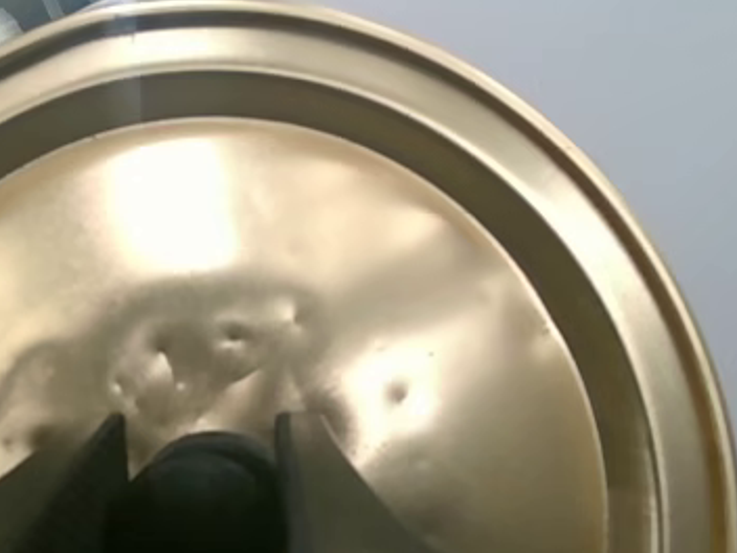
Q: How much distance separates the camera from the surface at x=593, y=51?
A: 419mm
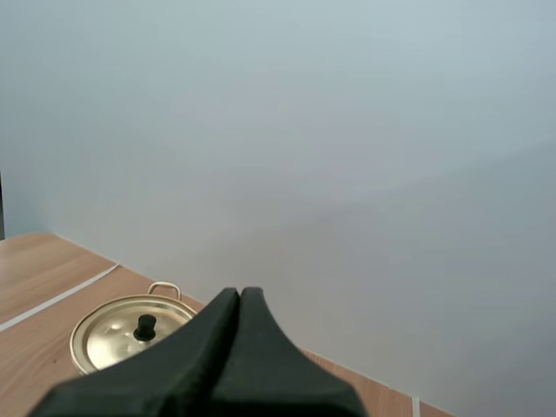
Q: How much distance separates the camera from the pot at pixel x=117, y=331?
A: 435mm
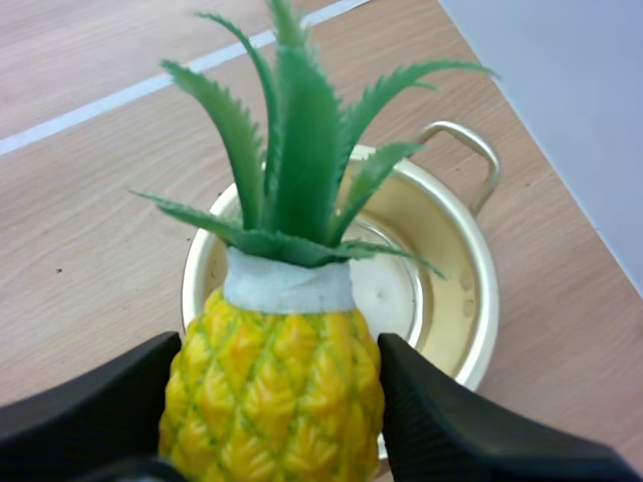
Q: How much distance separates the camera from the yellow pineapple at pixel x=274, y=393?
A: 78mm
